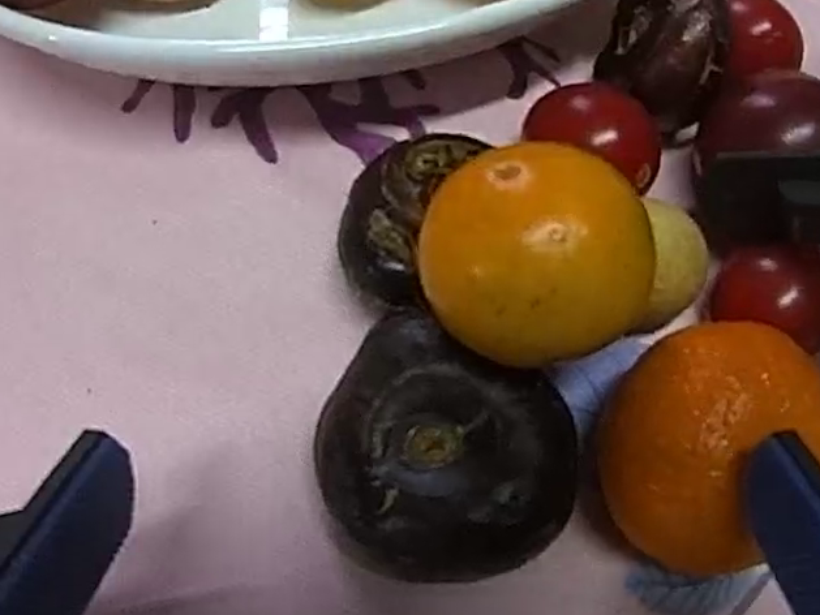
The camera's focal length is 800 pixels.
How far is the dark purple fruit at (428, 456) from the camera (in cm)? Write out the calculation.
Physical size ≈ 4.6 cm
Edge pixels: (326, 405), (564, 525)
Size in pixels = sqrt((564 - 326)^2 + (525 - 405)^2) = 267 px
Depth = focal length * physical size / size in pixels = 800 * 4.6 / 267 = 13.8 cm
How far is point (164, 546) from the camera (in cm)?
13.5
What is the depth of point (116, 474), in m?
0.109
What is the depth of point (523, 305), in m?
0.117
